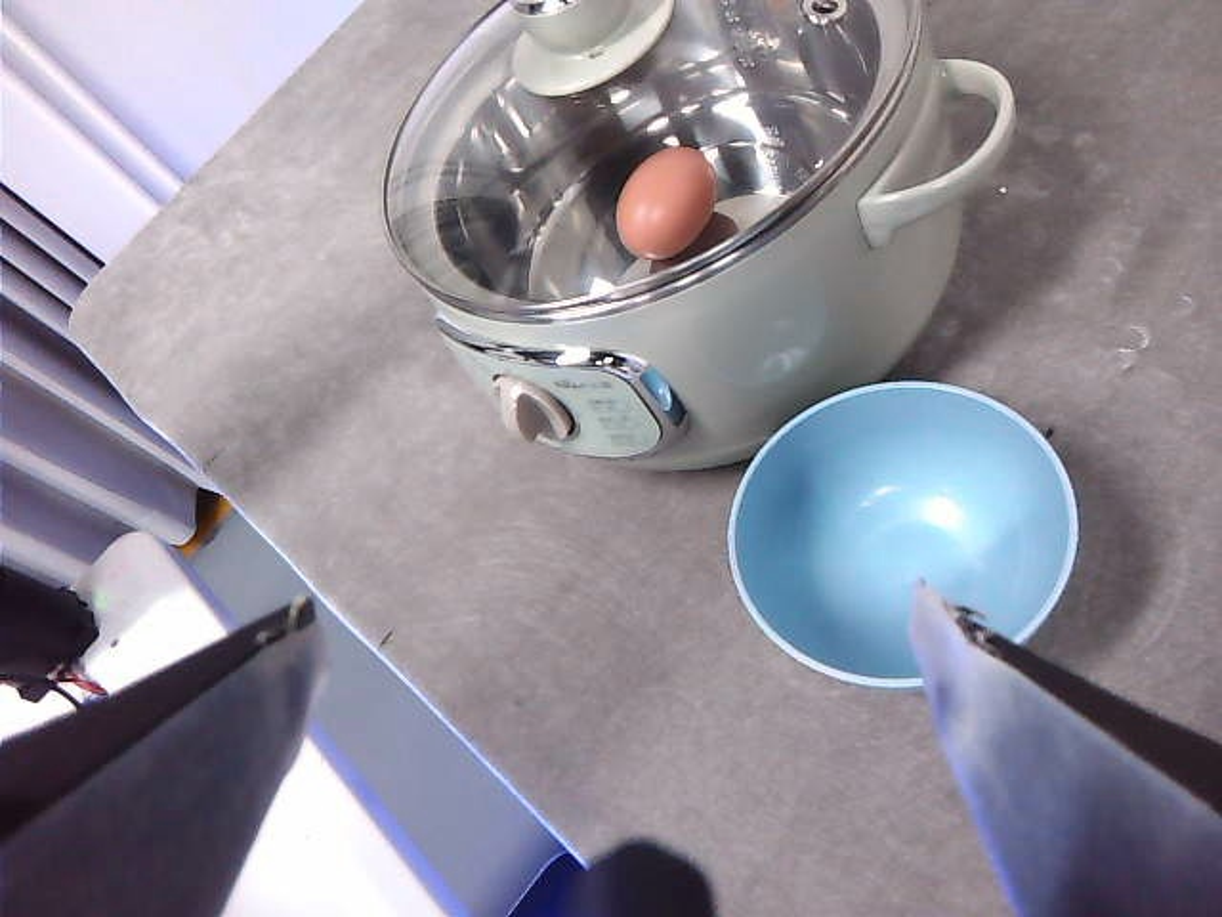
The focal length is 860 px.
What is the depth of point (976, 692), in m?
0.097
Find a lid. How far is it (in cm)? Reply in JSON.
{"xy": [506, 172], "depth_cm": 45.4}
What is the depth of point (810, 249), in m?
0.309
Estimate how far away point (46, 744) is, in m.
0.072
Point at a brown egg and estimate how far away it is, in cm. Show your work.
Location: (669, 195)
Edge pixels: (625, 245), (707, 163)
Size in pixels = sqrt((707 - 625)**2 + (245 - 163)**2) = 116 px
Real size ~ 5.4 cm
Depth = focal length * real size / size in pixels = 860 * 5.4 / 116 = 40.0 cm
